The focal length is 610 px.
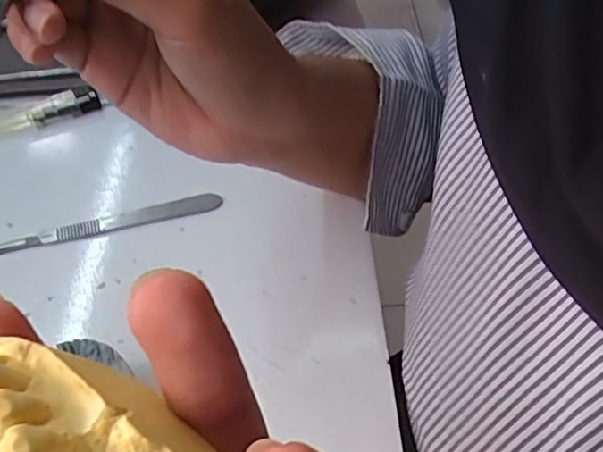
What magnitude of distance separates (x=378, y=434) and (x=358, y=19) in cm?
43.3

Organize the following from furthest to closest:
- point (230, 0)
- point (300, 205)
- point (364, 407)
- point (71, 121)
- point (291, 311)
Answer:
point (71, 121), point (300, 205), point (291, 311), point (364, 407), point (230, 0)

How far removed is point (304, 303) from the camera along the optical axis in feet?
1.03

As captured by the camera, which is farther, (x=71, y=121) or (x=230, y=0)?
(x=71, y=121)

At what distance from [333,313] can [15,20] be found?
0.19m

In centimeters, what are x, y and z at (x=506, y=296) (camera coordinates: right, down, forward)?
(9.9, 3.4, 29.3)

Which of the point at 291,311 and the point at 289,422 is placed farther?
the point at 291,311

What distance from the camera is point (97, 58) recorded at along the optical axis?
0.775ft

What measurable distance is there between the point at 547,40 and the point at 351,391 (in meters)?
0.17

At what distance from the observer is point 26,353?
95 mm

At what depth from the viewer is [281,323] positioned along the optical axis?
0.31 m

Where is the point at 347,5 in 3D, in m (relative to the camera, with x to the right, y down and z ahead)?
(0.042, -0.202, 0.562)

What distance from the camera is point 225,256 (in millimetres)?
337

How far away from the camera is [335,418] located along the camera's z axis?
278 mm

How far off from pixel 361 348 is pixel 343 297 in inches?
1.20

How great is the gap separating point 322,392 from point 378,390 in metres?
0.03

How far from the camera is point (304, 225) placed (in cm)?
34.9

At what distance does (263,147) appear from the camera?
265 millimetres

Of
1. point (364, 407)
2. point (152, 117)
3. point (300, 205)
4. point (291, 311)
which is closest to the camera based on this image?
point (152, 117)

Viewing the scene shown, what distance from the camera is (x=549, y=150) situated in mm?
178

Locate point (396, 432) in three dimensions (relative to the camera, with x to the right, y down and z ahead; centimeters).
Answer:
(4.2, 9.3, 27.4)

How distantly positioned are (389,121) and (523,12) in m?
0.12

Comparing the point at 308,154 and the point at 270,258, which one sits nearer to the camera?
the point at 308,154
